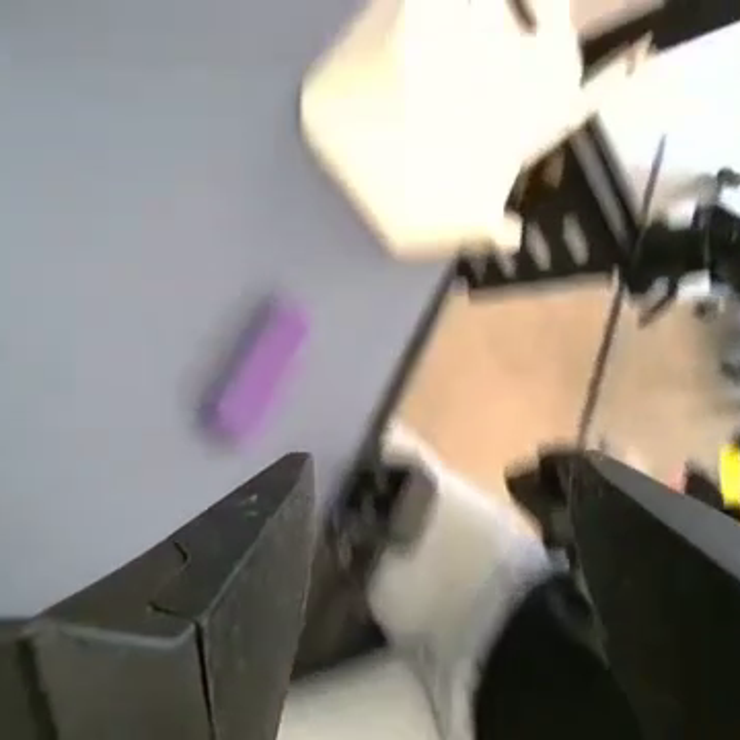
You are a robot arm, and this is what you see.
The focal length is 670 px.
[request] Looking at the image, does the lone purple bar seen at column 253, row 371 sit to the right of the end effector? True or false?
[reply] False
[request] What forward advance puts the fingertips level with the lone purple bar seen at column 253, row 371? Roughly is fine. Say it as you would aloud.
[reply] Twenty-one centimetres
